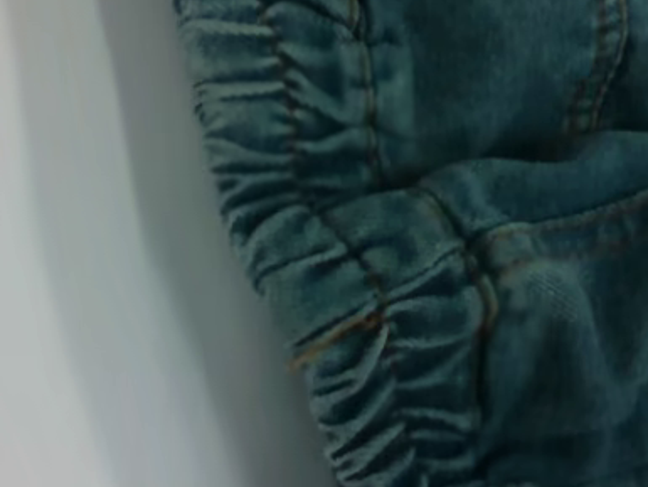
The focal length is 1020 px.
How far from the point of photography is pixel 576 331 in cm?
21.4

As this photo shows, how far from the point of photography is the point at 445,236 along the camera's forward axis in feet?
0.676

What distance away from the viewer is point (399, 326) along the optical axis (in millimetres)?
198

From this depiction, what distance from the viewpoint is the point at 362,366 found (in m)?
0.194

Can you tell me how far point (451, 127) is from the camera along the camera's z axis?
0.216m

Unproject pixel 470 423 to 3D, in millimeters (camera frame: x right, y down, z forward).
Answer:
(29, 36, 208)

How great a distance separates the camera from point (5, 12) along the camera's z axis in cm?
18.8

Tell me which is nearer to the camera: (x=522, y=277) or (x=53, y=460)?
(x=53, y=460)

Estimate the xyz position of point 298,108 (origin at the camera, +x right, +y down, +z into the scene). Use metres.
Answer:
(-0.005, -0.027, 0.202)

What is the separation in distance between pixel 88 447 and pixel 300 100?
0.253 feet

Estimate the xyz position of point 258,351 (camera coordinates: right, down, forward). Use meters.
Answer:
(-0.013, 0.021, 0.197)

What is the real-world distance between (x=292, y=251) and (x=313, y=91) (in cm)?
3.3

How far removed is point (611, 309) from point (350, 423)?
69 mm

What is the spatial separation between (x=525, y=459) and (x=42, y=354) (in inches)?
3.99

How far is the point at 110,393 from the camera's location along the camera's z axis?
0.597 ft

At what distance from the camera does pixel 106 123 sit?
19.2 centimetres

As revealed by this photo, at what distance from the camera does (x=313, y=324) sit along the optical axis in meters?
0.192

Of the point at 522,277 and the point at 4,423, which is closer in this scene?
the point at 4,423

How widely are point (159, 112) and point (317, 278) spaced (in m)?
0.045

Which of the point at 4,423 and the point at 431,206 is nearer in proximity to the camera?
the point at 4,423
